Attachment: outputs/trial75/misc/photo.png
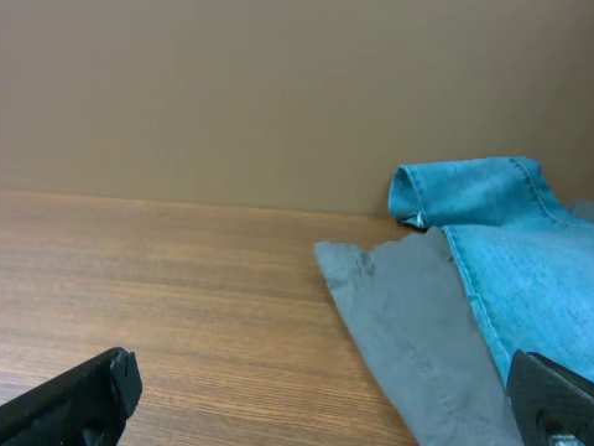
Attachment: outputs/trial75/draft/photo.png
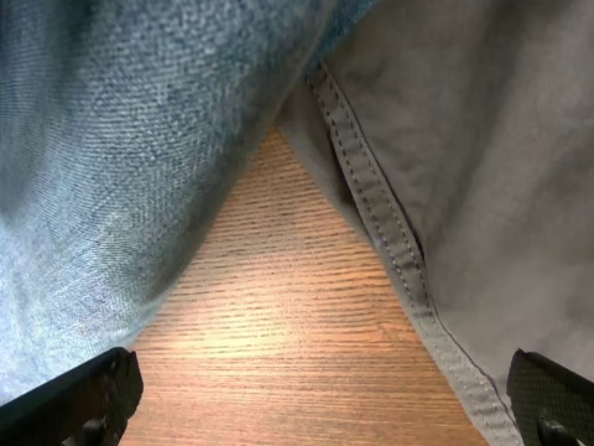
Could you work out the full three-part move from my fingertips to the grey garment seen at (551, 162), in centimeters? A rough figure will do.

Right: 6 cm / up: 4 cm / forward: 3 cm.

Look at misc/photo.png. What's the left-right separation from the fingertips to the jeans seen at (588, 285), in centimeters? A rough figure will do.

Right: 25 cm.

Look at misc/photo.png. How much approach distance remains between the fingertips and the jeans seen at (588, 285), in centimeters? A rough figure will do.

25 cm.

